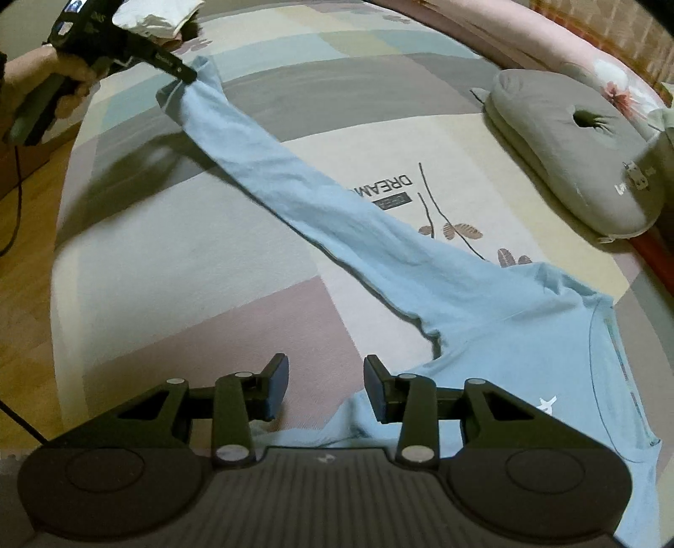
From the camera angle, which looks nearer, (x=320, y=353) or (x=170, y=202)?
(x=320, y=353)

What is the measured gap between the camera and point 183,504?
0.040 metres

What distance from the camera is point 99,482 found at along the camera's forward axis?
3.8 cm

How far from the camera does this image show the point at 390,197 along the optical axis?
305 mm

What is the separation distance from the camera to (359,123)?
36.3 centimetres

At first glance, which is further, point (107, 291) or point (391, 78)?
point (391, 78)

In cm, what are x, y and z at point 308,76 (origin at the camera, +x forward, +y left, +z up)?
(42.7, 3.0, 34.4)

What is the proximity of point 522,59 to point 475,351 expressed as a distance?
25.46 inches

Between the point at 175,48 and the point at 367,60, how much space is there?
1.658 feet

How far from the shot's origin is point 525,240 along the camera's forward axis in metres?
0.289

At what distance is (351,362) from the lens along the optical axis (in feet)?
0.771

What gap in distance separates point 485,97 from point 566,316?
1.292 feet

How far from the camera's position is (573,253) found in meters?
0.284

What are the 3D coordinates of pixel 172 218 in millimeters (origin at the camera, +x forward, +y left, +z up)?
(294, 160, 73)

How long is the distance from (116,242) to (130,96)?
1.283ft

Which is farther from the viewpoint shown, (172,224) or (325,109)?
(325,109)

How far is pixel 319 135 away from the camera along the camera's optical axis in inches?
13.71

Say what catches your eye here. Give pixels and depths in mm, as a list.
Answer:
- round grey cushion (568, 148): 268 mm
